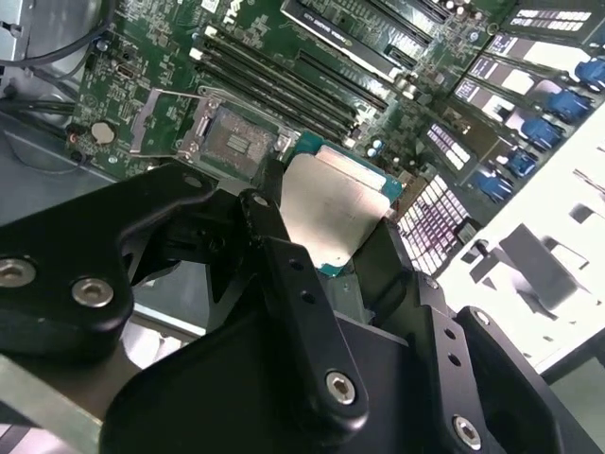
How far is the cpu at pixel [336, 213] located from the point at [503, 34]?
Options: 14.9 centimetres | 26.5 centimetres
26.5 centimetres

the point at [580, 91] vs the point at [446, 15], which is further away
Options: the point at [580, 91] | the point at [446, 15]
the point at [446, 15]

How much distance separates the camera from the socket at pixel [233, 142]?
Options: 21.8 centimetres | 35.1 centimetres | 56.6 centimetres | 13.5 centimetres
35.1 centimetres

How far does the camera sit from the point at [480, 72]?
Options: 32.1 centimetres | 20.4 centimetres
32.1 centimetres

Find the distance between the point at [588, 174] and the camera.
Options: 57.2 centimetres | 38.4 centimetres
38.4 centimetres

